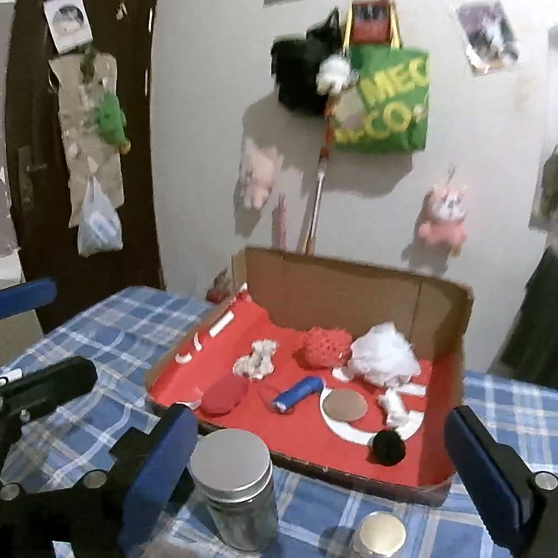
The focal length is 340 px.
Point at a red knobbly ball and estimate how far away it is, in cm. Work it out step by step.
Position in the image: (324, 345)
Opposite edges: (303, 346), (348, 351)
Span in the image = √((348 − 303)² + (351 − 346)²) = 45 px
Actual span ≈ 6.6 cm
Distance = focal length × actual span ÷ span in the image = 340 × 6.6 ÷ 45 = 49.9 cm
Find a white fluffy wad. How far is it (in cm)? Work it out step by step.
Position in the image: (382, 356)
Opposite edges: (363, 335), (400, 382)
Span in the image = √((400 − 363)² + (382 − 335)²) = 60 px
Actual span ≈ 8.3 cm
Distance = focal length × actual span ÷ span in the image = 340 × 8.3 ÷ 60 = 47.0 cm
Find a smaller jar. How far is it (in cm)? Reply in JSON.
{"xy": [376, 548], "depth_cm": 20.1}
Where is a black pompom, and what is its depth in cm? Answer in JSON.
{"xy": [389, 445], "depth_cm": 34.2}
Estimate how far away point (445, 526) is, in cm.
27.9
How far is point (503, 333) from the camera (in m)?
1.32
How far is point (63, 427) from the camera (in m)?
0.35
